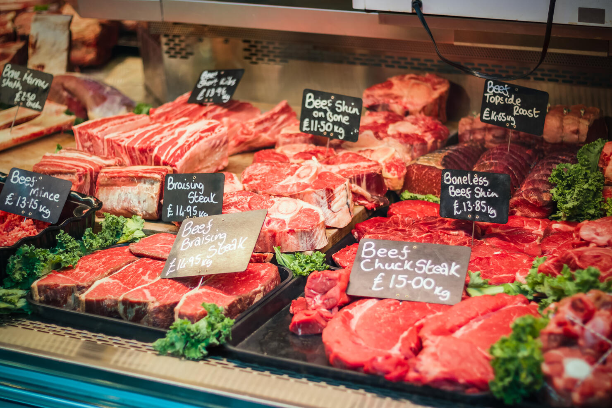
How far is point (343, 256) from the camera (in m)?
2.936
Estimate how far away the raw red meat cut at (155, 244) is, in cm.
295.9
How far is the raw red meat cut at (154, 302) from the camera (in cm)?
247.1
